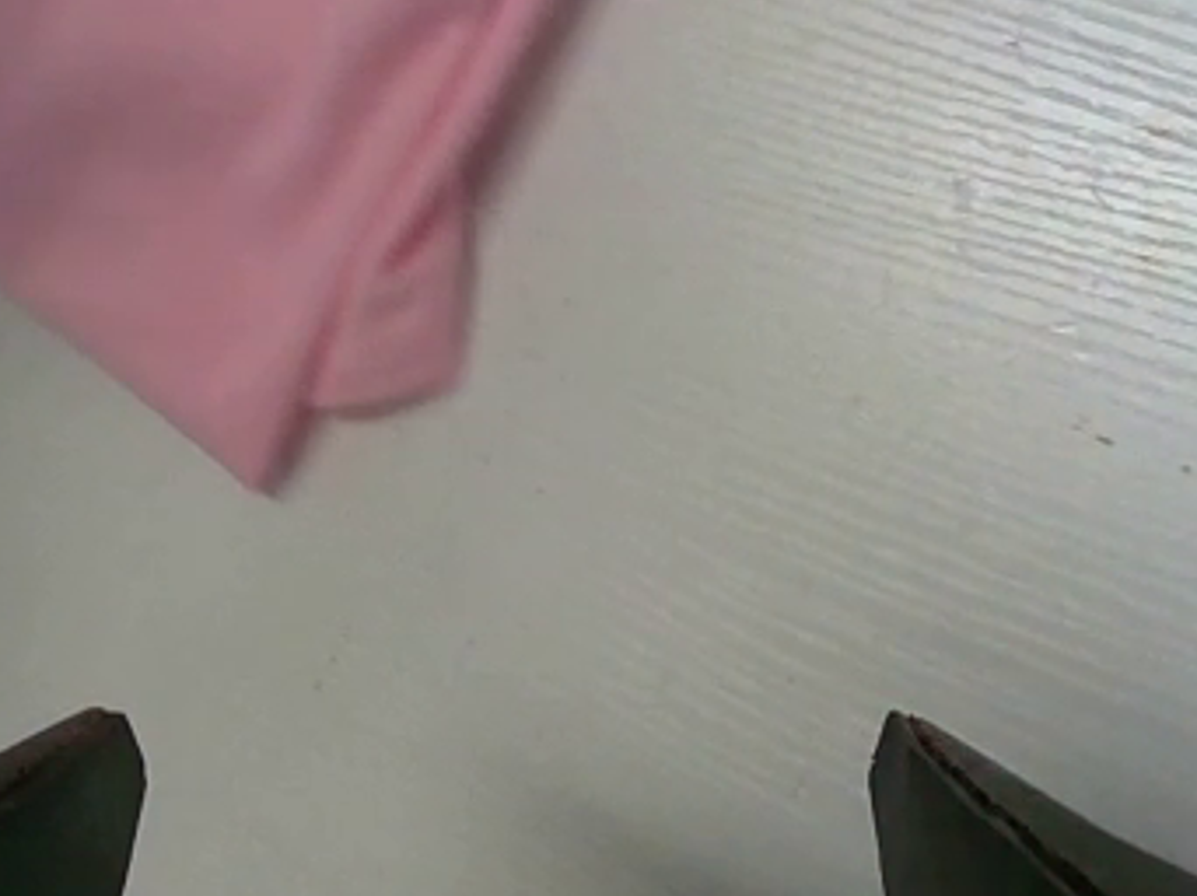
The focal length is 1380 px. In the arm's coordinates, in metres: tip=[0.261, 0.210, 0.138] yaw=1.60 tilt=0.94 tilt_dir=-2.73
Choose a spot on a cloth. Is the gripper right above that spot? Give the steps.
Cloth: pixel (166, 19)
Where the gripper would land: (824, 663)
Gap right in the image ≈ -0.159 m
Gap up in the image ≈ 0.145 m
Image right, in the arm's axes = (cos(yaw), sin(yaw)) = (cos(1.60), sin(1.60)) = (-0.029, 1.000)
Image up, in the arm's axes = (-sin(yaw), cos(yaw)) = (-1.000, -0.029)
Move = gap right · image right + gap up · image up = -0.159 · (-0.029, 1.000) + 0.145 · (-1.000, -0.029) = (-0.140, -0.163) m
Target = tip + move = (0.261, 0.210) + (-0.140, -0.163) = (0.121, 0.047) m
Distance to move = √((-0.140)² + (-0.163)²) = 0.215 m
Lined up (within 0.02 m)? 0.215 ≥ 0.02, so no
